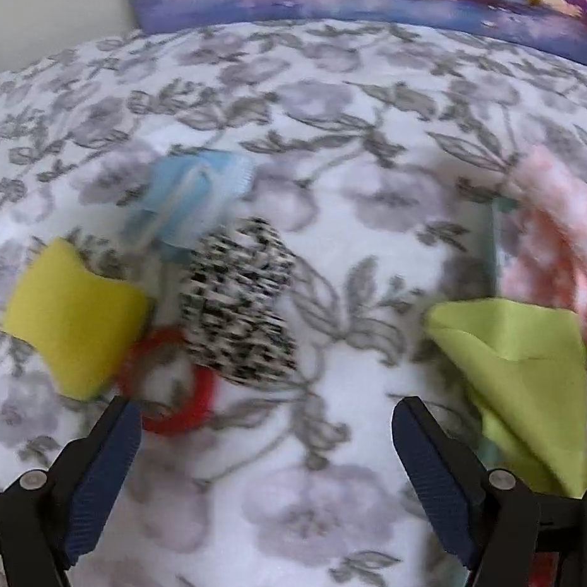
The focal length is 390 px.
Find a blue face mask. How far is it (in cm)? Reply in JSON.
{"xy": [190, 194], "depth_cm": 21.4}
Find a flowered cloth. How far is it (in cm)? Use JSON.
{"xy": [267, 545], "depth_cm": 17.1}
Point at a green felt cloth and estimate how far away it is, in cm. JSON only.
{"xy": [519, 356], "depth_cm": 15.4}
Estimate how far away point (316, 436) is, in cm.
19.0
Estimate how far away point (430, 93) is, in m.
0.26
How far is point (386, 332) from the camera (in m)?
0.20
